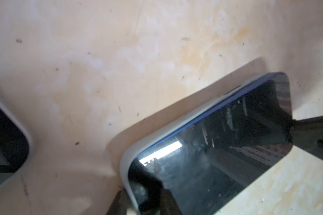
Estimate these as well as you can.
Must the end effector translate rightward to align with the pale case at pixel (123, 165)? nope
